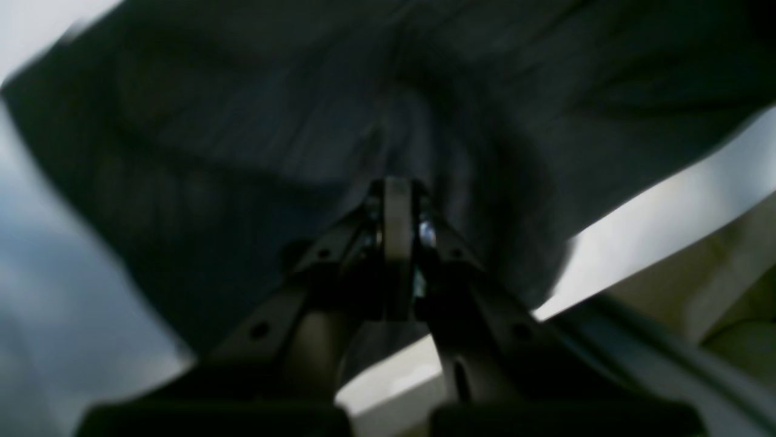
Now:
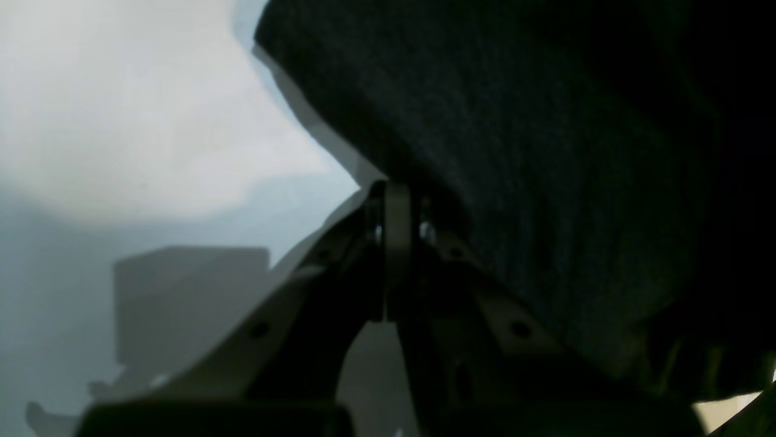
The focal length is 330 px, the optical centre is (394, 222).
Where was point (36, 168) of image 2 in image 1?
[38, 211]
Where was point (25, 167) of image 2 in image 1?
[33, 213]
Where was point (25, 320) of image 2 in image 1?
[76, 297]
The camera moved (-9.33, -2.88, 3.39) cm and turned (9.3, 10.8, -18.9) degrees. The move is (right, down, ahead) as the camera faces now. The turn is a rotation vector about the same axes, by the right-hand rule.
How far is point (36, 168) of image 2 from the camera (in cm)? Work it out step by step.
Same point in image 1: (38, 211)
Lens distortion: too large to triangulate
Depth ≈ 10.0 cm
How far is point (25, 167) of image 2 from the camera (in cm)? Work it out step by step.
Same point in image 1: (33, 213)
Lens distortion: too large to triangulate
Depth ≈ 9.9 cm
